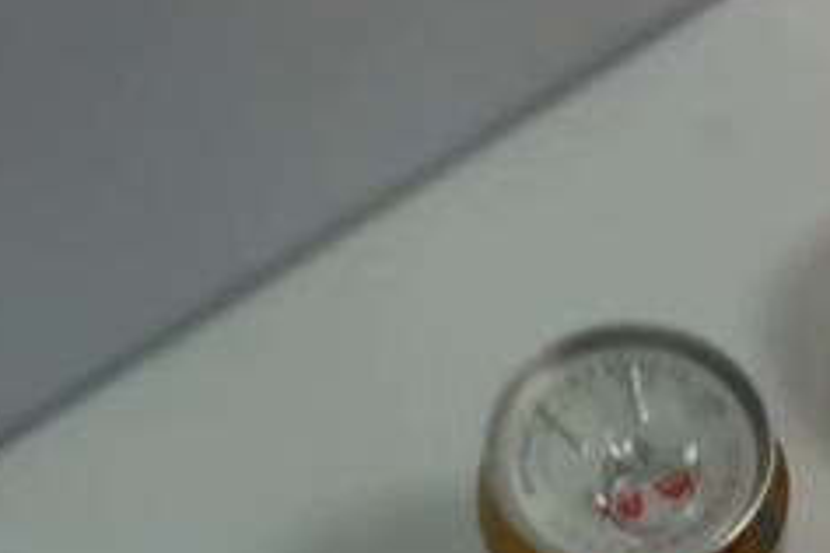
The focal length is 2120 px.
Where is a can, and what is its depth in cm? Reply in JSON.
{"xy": [635, 470], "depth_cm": 41.1}
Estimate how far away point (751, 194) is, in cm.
55.1
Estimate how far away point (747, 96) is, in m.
0.569
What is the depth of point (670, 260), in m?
0.542
